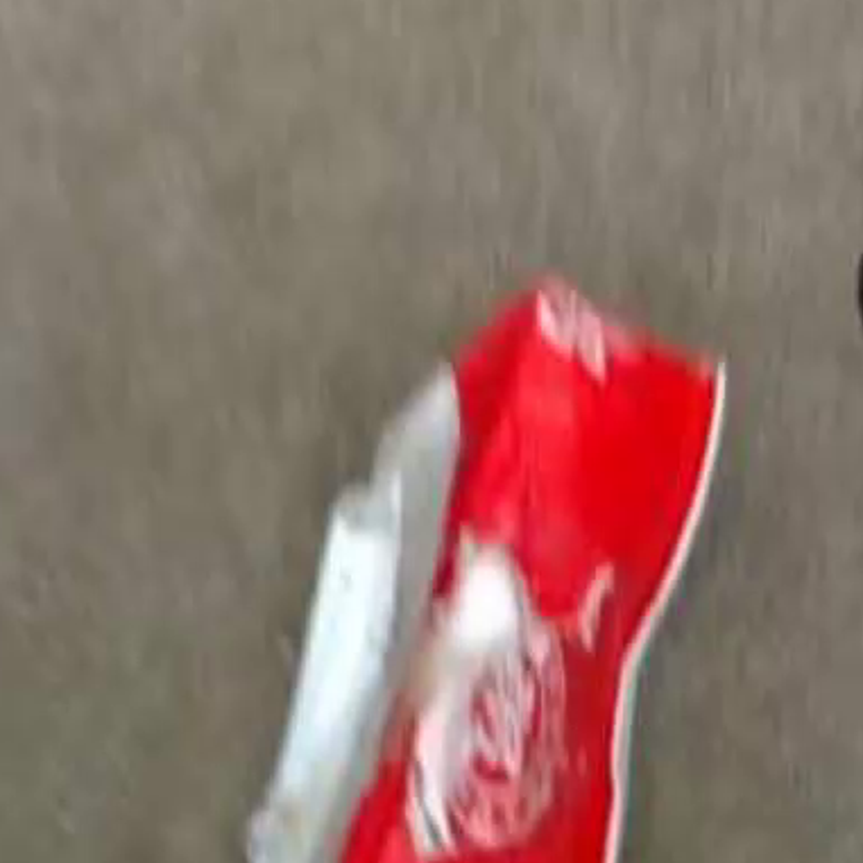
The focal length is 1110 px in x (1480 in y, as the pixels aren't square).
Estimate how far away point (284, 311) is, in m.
0.305
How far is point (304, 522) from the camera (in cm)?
29.0
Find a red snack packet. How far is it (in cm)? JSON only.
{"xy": [433, 841], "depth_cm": 23.2}
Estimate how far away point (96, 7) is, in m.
0.333
